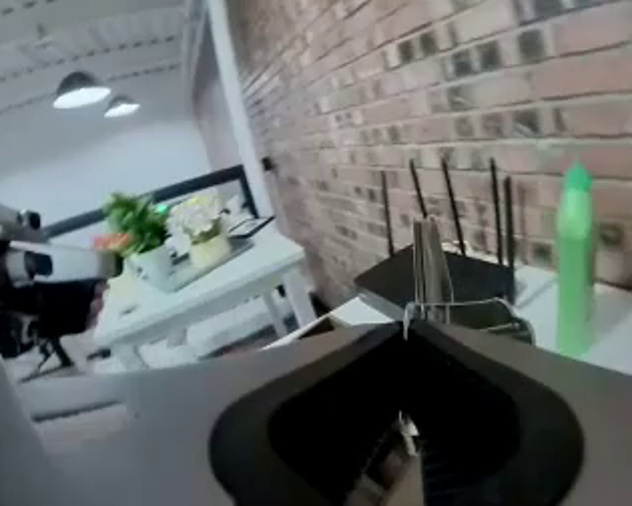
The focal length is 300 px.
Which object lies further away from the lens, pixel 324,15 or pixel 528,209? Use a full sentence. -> Between pixel 324,15 and pixel 528,209, the greater distance from the camera belongs to pixel 324,15.
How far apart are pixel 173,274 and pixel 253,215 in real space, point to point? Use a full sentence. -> The segment joining pixel 173,274 and pixel 253,215 has a length of 30.8 inches.
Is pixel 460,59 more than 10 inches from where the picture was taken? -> yes
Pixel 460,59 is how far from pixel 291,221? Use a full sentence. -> Pixel 291,221 and pixel 460,59 sit about 57.8 inches from each other.
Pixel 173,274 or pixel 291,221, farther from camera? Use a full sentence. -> Of pixel 173,274 and pixel 291,221, the camera is farther from pixel 291,221.
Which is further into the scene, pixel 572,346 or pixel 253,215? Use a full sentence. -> Comparing how far pixel 572,346 and pixel 253,215 are from the camera, the farther is pixel 253,215.
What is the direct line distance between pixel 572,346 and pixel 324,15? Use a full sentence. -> A string stretched from pixel 572,346 to pixel 324,15 would measure 38.5 inches.
